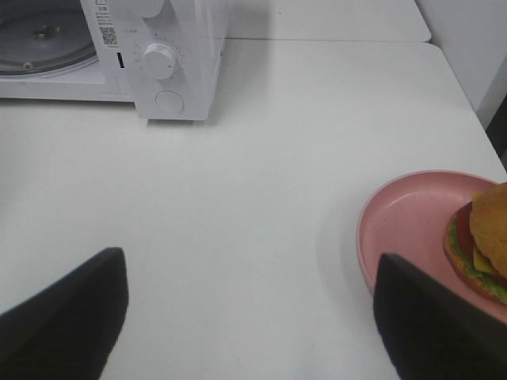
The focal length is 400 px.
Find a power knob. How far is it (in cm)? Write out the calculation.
Location: (159, 58)
Endpoints: (142, 61), (177, 61)
Apparent size = 177 − 142 = 35 px
Physical size ≈ 3.8 cm
Depth = focal length × physical size / apparent size = 400 × 3.8 / 35 = 43.4 cm
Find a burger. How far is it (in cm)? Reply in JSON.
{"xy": [476, 233], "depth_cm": 34.2}
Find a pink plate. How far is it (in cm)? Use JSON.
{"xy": [404, 219], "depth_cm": 41.1}
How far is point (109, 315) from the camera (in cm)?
10.3
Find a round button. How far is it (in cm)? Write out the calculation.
Location: (169, 102)
Endpoints: (156, 97), (183, 106)
Apparent size = √((183 − 156)² + (106 − 97)²) = 28 px
Physical size ≈ 3.5 cm
Depth = focal length × physical size / apparent size = 400 × 3.5 / 28 = 50.0 cm
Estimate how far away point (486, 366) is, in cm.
7.0
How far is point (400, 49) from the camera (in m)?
0.646
